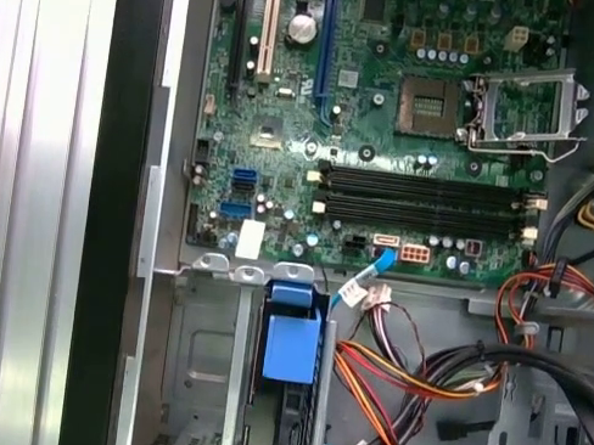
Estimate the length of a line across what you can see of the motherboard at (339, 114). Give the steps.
True size ~ 24.5 cm
Opposite edges: (203, 98), (564, 141)
Size in pixels = sqrt((564 - 203)**2 + (141 - 98)**2) = 364 px
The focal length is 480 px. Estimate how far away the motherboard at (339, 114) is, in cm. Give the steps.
Depth = focal length * true size / size in pixels = 480 * 24.5 / 364 = 32.3 cm
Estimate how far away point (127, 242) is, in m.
0.186
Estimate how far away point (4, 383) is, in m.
0.366
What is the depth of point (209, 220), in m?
0.340
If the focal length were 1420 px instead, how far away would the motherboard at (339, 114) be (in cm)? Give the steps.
Depth = focal length * true size / size in pixels = 1420 * 24.5 / 364 = 95.6 cm
